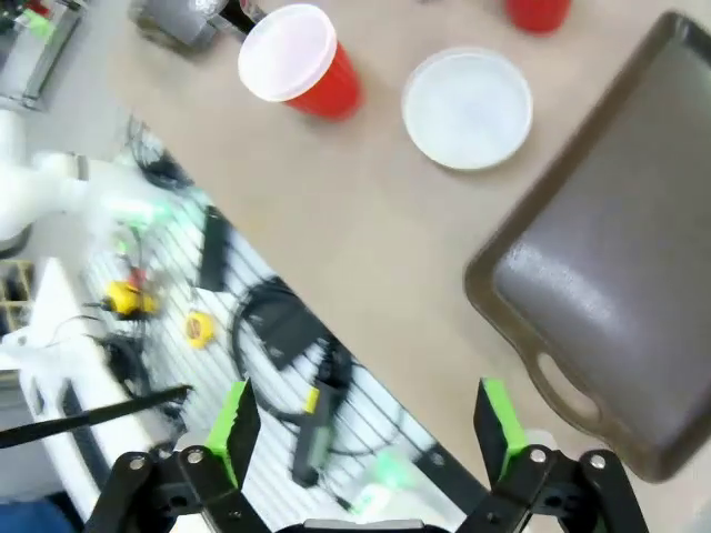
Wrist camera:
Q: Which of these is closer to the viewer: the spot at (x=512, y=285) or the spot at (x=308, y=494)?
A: The spot at (x=512, y=285) is the nearer one.
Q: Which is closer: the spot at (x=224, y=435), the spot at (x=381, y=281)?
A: The spot at (x=224, y=435) is the nearer one.
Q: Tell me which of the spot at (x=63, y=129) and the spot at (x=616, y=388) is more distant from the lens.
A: It would be the spot at (x=63, y=129).
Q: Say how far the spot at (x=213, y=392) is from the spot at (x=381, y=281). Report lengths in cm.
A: Approximately 46.6cm.
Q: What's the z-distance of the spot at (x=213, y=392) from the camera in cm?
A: About 70.0cm.
